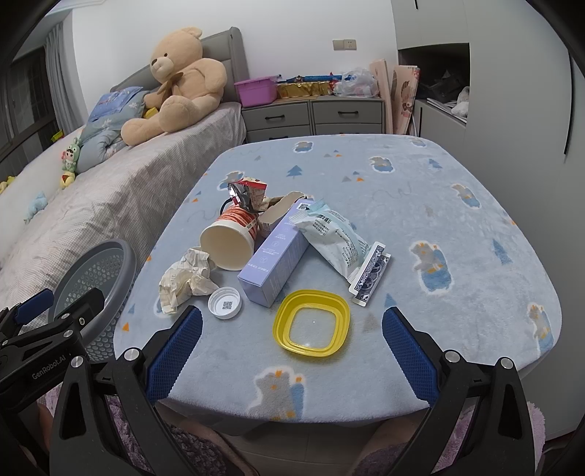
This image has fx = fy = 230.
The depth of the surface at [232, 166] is 22 in.
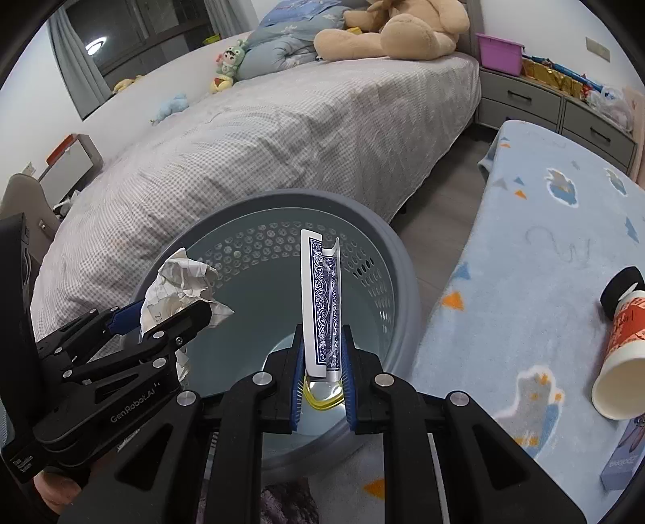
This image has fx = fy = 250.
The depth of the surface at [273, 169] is 13 in.
